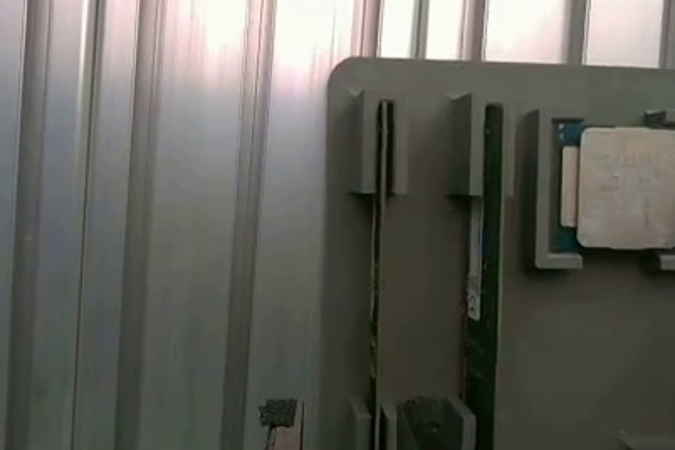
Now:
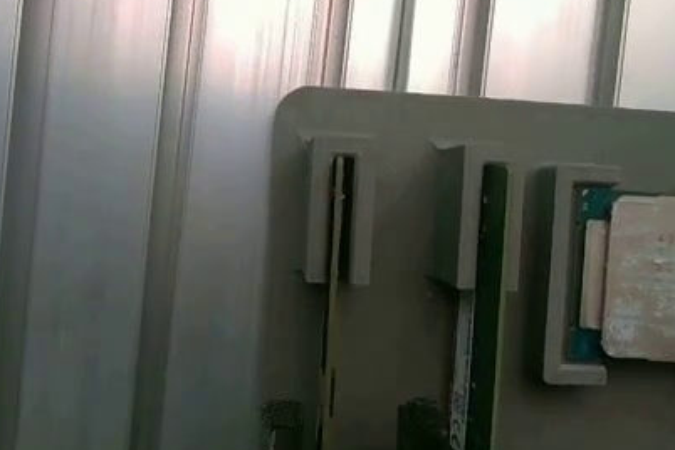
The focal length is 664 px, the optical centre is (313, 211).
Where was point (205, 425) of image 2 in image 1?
[286, 313]
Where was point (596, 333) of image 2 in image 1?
[573, 229]
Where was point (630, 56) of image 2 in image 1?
[593, 26]
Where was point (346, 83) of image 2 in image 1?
[381, 54]
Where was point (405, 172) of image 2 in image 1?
[428, 118]
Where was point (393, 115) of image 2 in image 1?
[418, 75]
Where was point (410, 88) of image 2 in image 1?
[428, 57]
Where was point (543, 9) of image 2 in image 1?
out of view
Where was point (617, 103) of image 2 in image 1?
[584, 62]
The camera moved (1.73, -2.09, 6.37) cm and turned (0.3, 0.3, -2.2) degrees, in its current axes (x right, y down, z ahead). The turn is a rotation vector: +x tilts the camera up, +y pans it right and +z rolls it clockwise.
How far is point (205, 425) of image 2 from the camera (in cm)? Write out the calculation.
Same point in image 1: (286, 313)
Lens distortion: small
Corrected for the turn = (286, 313) rotated by (-0.3, -0.3, 2.2) degrees = (279, 315)
Disparity in y = 315 − 425 = -110 px
Pixels from centre = 315 − 211 = 104 px
Depth = (focal length × move down − pixels from centre × move ahead) / disparity = (664 × (-2.09) − 104 × 6.37) / (-110) = (-1387.76 − 662.48) / (-110) = -2050.24 / (-110) = 18.6 cm
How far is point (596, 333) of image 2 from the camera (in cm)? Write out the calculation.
Same point in image 1: (573, 229)
Lens distortion: small
Corrected for the turn = (573, 229) rotated by (-0.3, -0.3, 2.2) degrees = (568, 242)
Disparity in y = 242 − 333 = -91 px
Pixels from centre = 242 − 211 = 31 px
Depth = (focal length × move down − pixels from centre × move ahead) / disparity = (664 × (-2.09) − 31 × 6.37) / (-91) = (-1387.76 − 197.47) / (-91) = -1585.23 / (-91) = 17.4 cm
